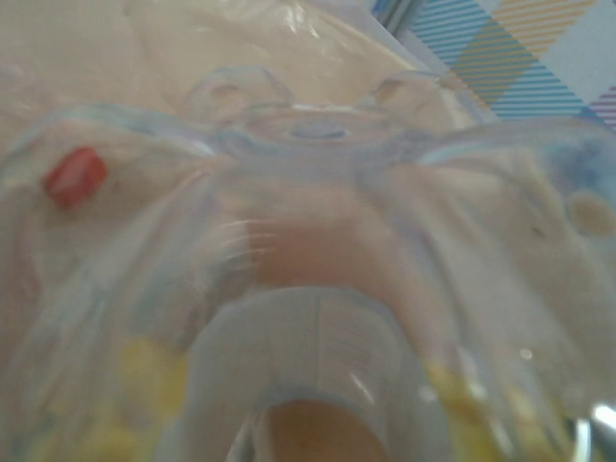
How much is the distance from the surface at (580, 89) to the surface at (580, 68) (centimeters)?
2.4cm

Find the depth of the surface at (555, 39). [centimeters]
46.9cm

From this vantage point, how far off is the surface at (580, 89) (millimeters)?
474mm

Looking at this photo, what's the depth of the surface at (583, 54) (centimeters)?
45.7cm

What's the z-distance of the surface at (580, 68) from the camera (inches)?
18.3in

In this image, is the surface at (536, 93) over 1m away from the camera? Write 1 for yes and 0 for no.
0

